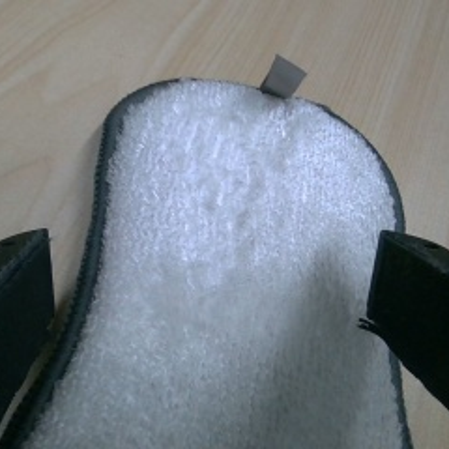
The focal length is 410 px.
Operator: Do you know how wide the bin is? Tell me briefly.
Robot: I can't tell, because I don't see any bin.
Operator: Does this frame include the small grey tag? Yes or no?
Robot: yes
